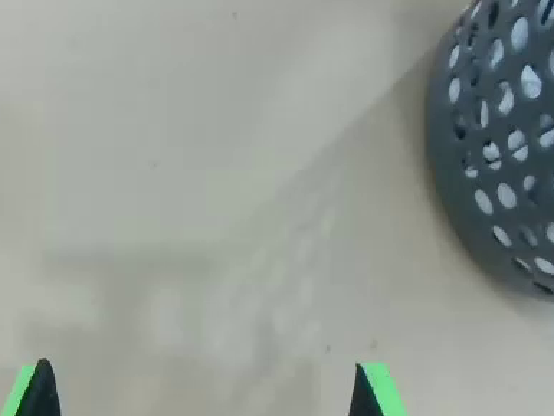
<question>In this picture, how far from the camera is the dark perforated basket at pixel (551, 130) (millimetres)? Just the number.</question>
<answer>186</answer>
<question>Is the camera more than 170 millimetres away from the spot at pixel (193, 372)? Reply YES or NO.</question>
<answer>YES</answer>
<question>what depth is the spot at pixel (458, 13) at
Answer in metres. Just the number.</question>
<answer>0.326</answer>
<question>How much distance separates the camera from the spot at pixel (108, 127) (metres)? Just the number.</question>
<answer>0.244</answer>
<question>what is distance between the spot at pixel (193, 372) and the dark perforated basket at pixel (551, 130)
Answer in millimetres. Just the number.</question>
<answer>191</answer>
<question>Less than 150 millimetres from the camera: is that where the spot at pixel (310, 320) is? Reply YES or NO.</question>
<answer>NO</answer>
